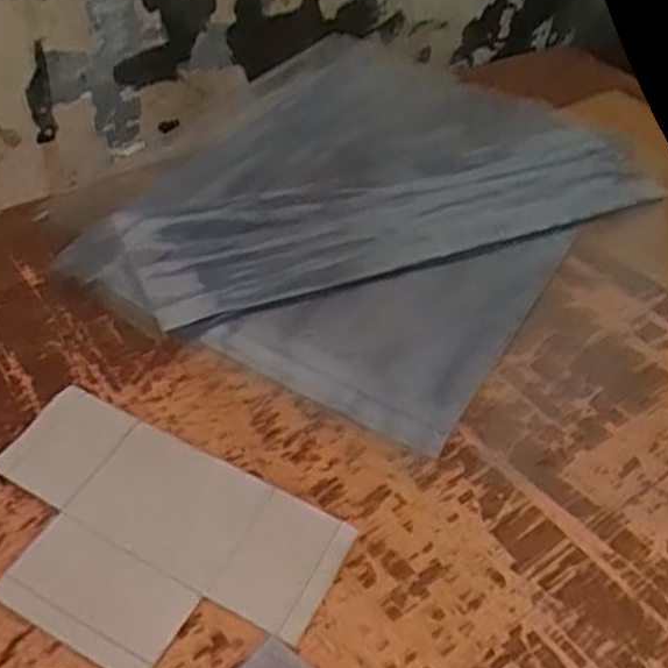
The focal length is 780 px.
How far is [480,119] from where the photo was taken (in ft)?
2.044

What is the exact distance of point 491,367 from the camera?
17.88 inches

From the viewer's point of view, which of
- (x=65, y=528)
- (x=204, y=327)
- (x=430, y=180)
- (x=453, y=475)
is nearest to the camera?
(x=65, y=528)

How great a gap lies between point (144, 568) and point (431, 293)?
243 mm

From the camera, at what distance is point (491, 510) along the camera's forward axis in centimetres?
38.6

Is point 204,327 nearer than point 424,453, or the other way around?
point 424,453

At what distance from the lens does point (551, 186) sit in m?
0.569

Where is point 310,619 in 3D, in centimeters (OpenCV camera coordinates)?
(-1.0, 12.2, 33.5)

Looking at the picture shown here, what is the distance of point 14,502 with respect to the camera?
365mm

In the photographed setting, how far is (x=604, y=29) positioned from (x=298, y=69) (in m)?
1.019

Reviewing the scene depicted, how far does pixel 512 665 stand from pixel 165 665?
0.144 metres

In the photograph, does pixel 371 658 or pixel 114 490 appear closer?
pixel 371 658

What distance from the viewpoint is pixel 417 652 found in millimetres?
330

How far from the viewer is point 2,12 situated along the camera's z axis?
79.3 cm

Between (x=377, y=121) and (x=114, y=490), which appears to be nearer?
(x=114, y=490)

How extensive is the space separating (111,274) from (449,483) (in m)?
0.240

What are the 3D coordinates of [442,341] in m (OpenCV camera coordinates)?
(0.065, 0.004, 0.464)

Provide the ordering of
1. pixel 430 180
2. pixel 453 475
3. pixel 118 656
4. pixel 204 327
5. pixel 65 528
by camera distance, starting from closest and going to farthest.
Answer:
pixel 118 656, pixel 65 528, pixel 453 475, pixel 204 327, pixel 430 180

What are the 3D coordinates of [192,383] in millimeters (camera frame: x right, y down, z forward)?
(-78, 27, 429)

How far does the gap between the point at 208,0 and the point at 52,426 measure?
27.35 inches

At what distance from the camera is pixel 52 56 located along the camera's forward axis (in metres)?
0.845

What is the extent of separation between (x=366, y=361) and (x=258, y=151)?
223 mm

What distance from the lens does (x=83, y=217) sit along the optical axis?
0.512 metres
